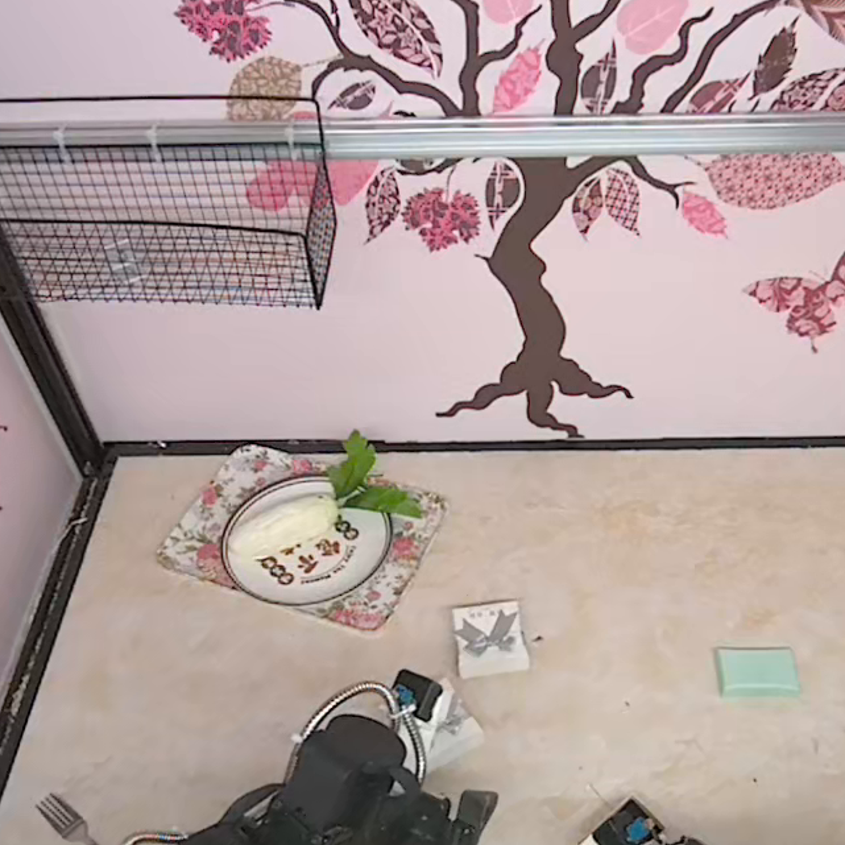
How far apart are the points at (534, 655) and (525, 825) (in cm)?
18.2
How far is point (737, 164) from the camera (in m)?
1.00
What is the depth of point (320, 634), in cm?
105.3
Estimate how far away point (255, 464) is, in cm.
120.8
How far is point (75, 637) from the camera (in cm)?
104.7
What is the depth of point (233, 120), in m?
0.94
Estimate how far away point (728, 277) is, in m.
1.11
